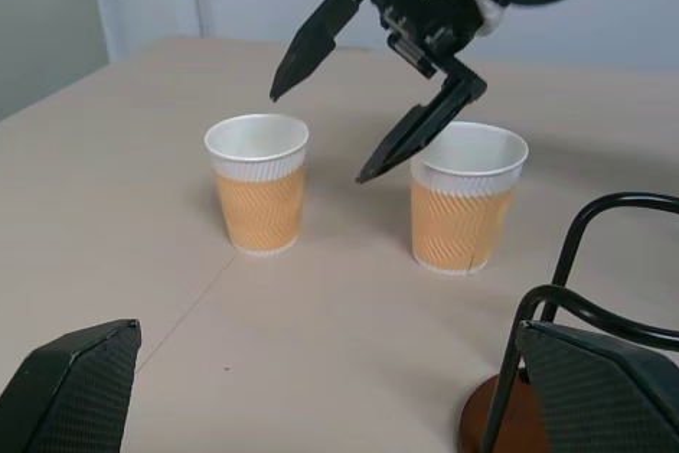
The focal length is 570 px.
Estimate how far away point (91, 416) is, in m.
0.08
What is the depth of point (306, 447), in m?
0.29
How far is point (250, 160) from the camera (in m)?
0.36
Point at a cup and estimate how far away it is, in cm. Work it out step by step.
Position in the image: (254, 227)
Edge pixels: (256, 116), (256, 254)
Span in pixels = 254 - 116 = 138 px
Physical span ≈ 9.8 cm
Distance = focal length × physical span / span in pixels = 570 × 9.8 / 138 = 40.5 cm
